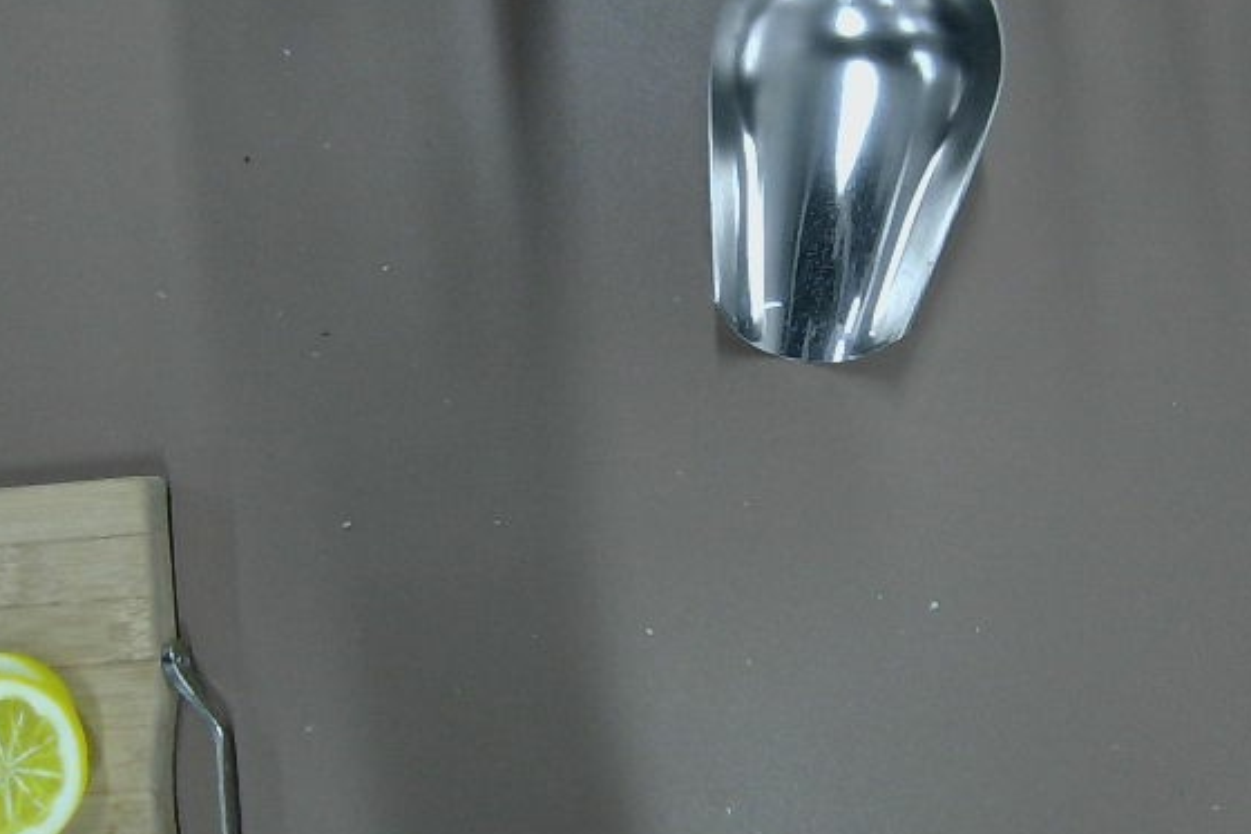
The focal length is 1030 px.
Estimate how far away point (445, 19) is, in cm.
39.2
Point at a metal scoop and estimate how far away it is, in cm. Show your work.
Position in the image: (856, 72)
Edges: (711, 114), (990, 114)
Size in pixels = 990 - 711 = 279 px
Actual size ≈ 9.4 cm
Distance = focal length * actual size / size in pixels = 1030 * 9.4 / 279 = 34.7 cm
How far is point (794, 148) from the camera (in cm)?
35.6
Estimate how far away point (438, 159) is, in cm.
39.0
